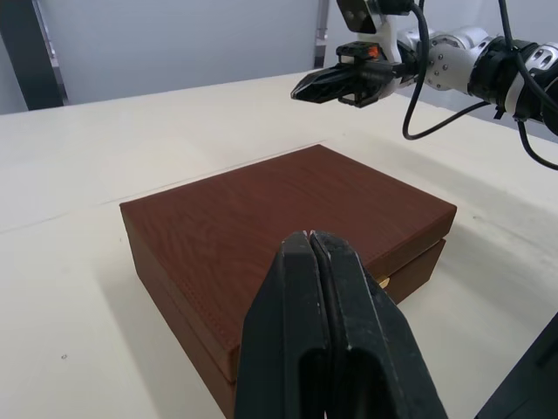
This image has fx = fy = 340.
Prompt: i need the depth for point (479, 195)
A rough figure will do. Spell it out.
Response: four hundred seventy-five millimetres

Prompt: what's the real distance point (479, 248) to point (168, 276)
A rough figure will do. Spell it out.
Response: three hundred thirty-five millimetres

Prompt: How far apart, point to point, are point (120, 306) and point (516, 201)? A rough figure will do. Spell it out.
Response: five hundred seven millimetres

